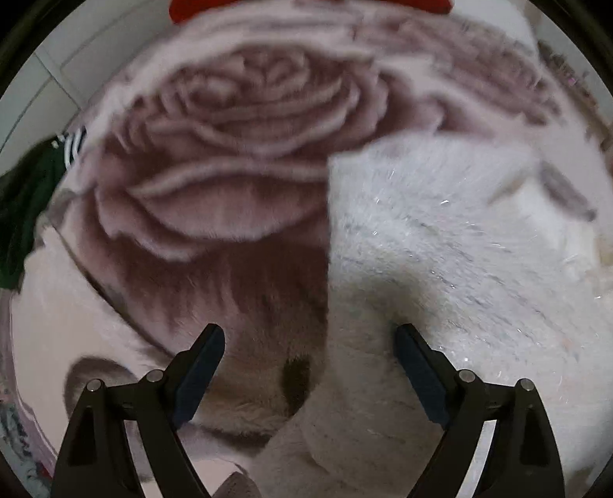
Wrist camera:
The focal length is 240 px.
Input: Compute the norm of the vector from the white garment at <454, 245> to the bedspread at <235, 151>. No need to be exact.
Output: 7 inches or so.
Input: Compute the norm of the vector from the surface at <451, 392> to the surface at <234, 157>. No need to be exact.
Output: 8 inches or so.
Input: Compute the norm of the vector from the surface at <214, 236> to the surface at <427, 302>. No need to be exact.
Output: 5 inches or so.
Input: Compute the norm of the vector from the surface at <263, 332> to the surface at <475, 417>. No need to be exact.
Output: 5 inches or so.
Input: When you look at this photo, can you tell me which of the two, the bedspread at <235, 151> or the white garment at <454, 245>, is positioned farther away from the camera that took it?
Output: It's the bedspread.
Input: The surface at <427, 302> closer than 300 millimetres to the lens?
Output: Yes
